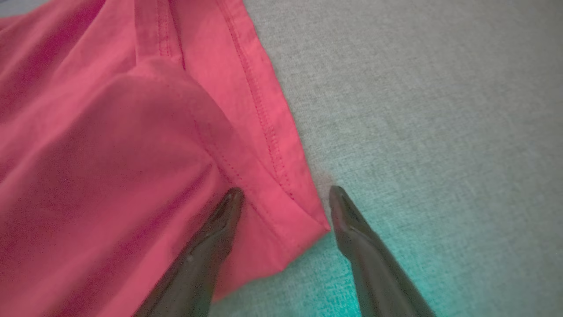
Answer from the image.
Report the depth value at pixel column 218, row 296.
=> 8.9 cm
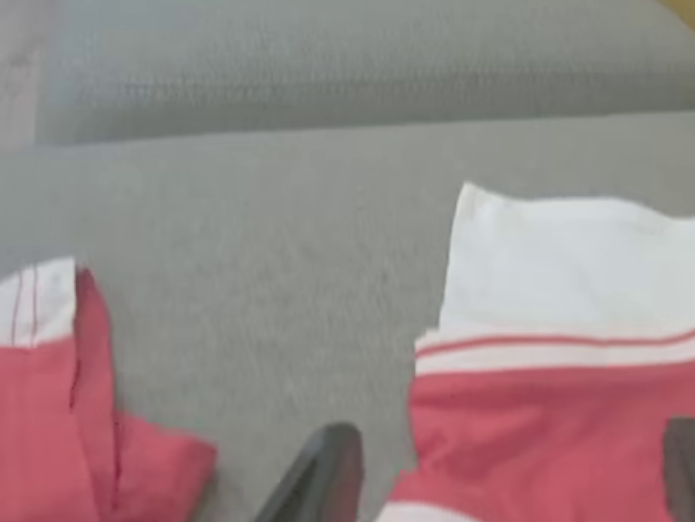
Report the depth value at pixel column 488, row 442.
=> 21.3 cm
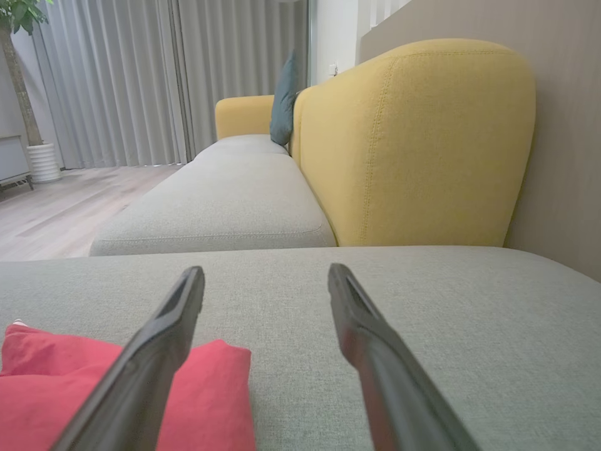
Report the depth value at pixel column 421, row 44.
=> 56.6 cm
